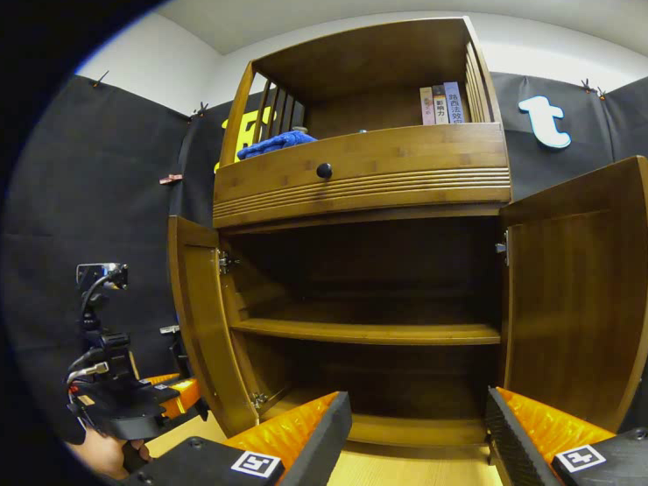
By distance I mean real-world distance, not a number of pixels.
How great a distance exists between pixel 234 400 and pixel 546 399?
556 millimetres

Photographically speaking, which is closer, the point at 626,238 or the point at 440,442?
the point at 626,238

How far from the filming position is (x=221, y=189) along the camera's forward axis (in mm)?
553

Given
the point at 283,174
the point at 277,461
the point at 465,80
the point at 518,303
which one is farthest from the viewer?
the point at 465,80

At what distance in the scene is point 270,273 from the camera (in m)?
0.742

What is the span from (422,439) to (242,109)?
37.20 inches

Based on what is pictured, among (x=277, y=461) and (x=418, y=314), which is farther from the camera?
(x=418, y=314)

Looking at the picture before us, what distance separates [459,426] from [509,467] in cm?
55.0

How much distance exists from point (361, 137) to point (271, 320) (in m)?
0.462

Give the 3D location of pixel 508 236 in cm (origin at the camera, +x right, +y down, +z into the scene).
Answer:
(24.1, -1.4, 31.4)

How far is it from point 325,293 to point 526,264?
675mm

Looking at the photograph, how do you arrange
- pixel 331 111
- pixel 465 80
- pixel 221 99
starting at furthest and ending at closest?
pixel 221 99, pixel 331 111, pixel 465 80

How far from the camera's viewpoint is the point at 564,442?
1.87 inches

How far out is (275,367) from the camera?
2.238 feet

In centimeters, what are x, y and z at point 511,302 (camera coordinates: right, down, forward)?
(25.0, 9.0, 30.9)

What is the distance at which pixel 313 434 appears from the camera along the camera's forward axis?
9.8 cm

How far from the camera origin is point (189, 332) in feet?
1.395

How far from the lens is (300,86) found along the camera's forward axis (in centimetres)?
79.6

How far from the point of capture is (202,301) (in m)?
0.489

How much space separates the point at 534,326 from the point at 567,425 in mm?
220

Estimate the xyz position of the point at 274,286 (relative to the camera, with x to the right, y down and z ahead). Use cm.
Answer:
(-13.8, 12.9, 75.2)

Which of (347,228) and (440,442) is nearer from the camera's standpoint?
(440,442)

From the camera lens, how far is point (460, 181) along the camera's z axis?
367 mm
